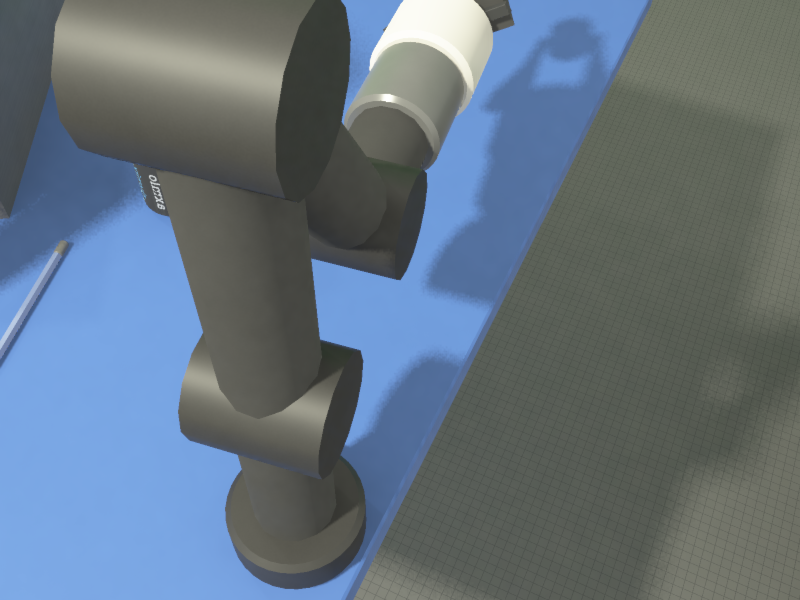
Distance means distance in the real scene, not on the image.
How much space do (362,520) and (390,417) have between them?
0.322 feet

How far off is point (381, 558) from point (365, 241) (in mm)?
922

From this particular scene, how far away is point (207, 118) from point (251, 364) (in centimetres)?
14.4

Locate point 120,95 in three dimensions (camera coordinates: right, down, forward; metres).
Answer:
(-0.083, -0.061, 0.256)

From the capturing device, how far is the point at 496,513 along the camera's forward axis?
1.349 meters

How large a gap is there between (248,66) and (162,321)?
453mm

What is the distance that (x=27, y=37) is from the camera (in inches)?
30.95

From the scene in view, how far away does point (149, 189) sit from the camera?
0.707 meters

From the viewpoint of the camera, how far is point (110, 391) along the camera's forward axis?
2.060 feet

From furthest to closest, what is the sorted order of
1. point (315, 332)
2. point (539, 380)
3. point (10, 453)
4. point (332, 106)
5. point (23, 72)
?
point (539, 380) → point (23, 72) → point (10, 453) → point (315, 332) → point (332, 106)

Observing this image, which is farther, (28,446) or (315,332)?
(28,446)

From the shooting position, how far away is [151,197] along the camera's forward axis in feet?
2.346

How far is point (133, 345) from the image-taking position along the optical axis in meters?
0.653

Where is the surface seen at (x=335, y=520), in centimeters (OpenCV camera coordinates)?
(-4.0, 13.6, 53.3)

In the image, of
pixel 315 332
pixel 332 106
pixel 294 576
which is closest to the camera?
pixel 332 106

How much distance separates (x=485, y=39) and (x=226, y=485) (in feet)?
1.167

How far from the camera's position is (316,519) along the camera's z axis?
51.2cm

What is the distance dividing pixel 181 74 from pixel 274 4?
0.111 ft

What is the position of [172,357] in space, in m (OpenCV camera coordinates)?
(-0.170, 0.043, 0.647)

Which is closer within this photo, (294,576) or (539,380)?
(294,576)

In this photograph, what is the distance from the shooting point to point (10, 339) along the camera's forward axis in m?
0.649

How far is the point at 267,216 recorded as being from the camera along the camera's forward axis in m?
0.305

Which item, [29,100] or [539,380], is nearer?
[29,100]
